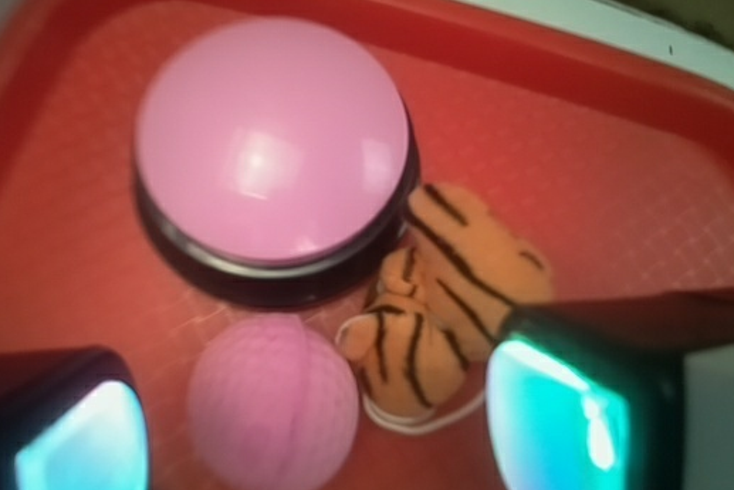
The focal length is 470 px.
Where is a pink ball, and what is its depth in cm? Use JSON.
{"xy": [273, 405], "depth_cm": 9.9}
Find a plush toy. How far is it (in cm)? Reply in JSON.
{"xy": [453, 290], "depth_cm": 10.8}
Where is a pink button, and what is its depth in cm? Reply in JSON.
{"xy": [271, 139], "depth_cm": 11.7}
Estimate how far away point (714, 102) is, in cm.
15.7
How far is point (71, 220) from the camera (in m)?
0.149
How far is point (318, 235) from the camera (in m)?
0.113
